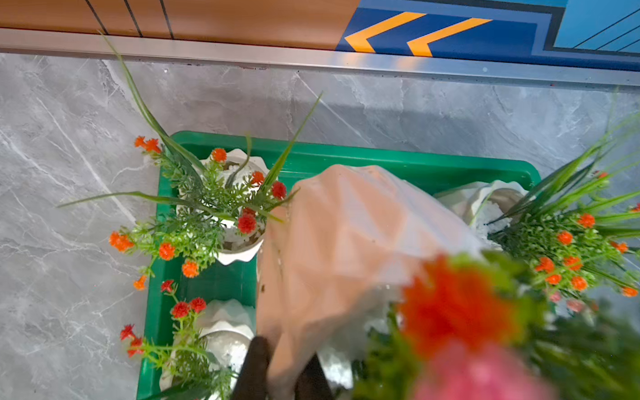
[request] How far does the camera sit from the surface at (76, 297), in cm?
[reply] 26.5 cm
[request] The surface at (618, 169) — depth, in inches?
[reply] 17.9 in
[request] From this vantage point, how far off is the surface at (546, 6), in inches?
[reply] 13.9 in
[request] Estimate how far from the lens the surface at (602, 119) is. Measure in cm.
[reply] 46.1 cm
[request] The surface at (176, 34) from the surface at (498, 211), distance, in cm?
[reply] 39.2 cm
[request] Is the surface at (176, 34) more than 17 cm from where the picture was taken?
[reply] yes
